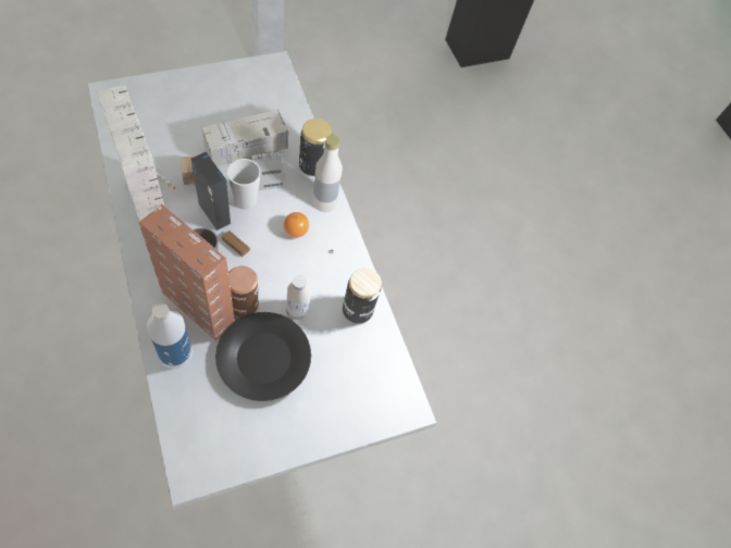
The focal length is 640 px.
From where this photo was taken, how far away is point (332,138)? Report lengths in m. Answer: 1.37
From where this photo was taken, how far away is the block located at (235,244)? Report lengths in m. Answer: 1.46
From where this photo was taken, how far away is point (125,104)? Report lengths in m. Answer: 1.26
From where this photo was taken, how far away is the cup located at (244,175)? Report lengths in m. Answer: 1.50
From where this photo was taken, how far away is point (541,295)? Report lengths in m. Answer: 2.40
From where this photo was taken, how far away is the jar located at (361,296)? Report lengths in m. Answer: 1.31
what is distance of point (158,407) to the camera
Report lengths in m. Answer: 1.27
